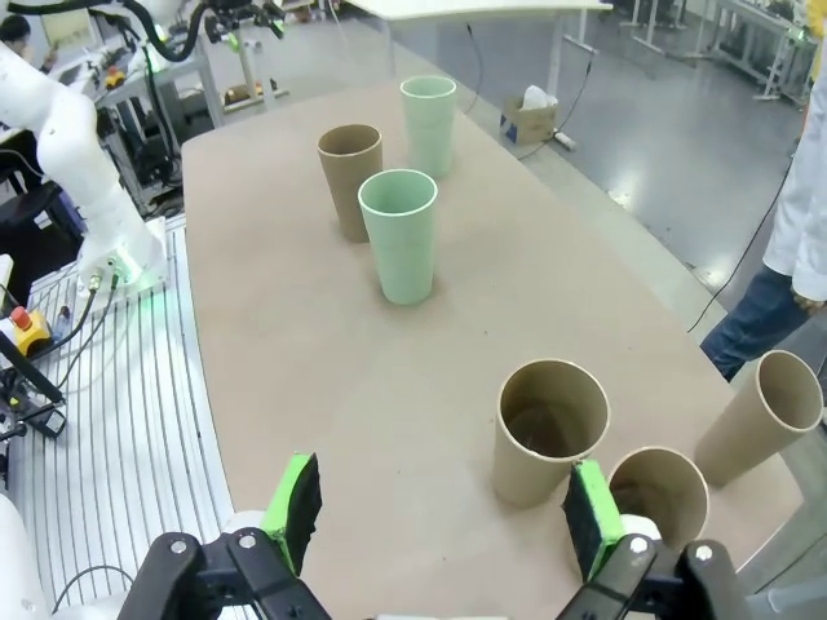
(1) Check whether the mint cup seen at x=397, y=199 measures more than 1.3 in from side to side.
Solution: Yep.
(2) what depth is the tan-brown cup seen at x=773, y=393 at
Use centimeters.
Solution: 36.9
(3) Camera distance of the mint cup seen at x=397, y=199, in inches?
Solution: 21.8
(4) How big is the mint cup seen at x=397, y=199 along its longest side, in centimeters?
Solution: 17.3
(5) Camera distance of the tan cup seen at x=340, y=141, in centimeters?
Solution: 61.5
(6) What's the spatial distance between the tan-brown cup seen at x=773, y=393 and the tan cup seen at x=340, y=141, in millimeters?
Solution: 625
